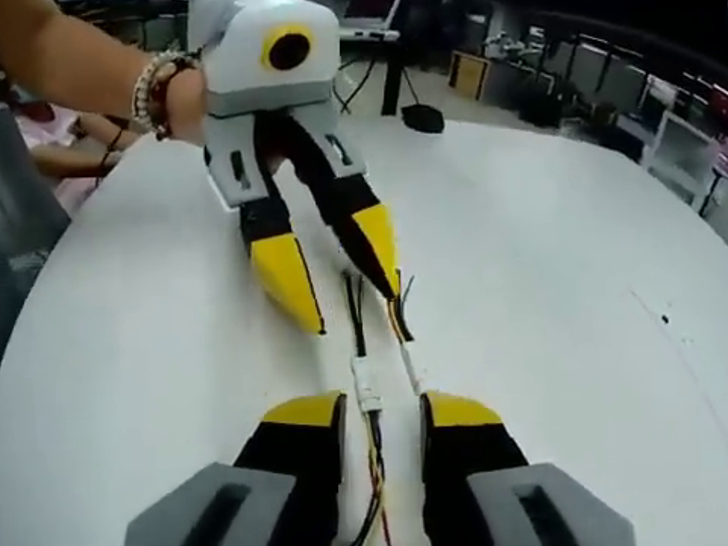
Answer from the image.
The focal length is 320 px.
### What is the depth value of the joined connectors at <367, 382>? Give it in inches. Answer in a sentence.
It's about 6.6 inches away.

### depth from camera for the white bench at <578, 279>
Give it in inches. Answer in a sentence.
I'd say 9.6 inches.

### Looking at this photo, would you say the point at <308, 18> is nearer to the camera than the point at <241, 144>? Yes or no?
yes

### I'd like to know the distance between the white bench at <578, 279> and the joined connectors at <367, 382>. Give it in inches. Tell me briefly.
About 8.4 inches, straight-line.

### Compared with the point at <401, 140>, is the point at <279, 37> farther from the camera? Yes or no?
no

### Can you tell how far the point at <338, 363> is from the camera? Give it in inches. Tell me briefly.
Estimated at 6.9 inches.

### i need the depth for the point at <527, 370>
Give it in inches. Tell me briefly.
Maybe 6.9 inches.

